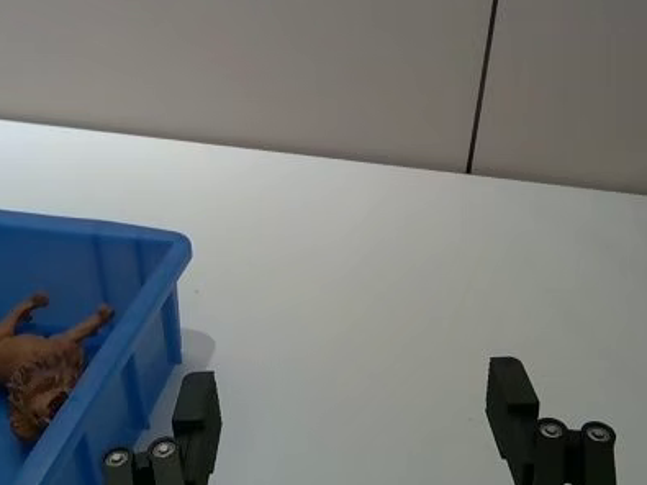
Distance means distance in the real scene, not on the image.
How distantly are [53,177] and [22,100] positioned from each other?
0.14 m

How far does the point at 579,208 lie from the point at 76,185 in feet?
1.34

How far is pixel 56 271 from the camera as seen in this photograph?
1.155ft

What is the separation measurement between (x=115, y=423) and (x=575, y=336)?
0.881 ft

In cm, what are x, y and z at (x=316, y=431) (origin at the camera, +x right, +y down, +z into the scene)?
(-0.3, 9.5, 32.7)

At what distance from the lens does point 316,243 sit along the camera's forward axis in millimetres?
469

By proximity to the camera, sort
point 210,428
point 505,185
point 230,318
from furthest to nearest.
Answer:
point 505,185 > point 230,318 > point 210,428

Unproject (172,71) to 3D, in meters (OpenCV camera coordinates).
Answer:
(-0.136, -0.154, 0.578)

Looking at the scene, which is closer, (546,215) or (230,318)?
(230,318)

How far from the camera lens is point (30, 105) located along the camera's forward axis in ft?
2.05

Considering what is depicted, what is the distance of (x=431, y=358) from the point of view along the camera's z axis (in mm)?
374

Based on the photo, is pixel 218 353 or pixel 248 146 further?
pixel 248 146

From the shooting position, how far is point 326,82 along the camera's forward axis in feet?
1.82

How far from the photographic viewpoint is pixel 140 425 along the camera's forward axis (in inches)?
12.32

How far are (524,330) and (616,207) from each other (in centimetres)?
19.0

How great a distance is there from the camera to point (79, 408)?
0.24 meters

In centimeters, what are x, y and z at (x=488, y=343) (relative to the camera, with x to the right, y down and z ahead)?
(9.9, 6.0, 38.6)

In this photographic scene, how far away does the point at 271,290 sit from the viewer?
1.384 feet

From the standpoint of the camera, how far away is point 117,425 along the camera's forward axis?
0.939 feet

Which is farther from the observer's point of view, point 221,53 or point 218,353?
point 221,53

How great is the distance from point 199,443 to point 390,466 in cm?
17.8

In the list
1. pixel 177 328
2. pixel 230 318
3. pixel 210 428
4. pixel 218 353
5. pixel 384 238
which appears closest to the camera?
pixel 210 428

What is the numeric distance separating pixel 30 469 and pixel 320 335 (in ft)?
0.64
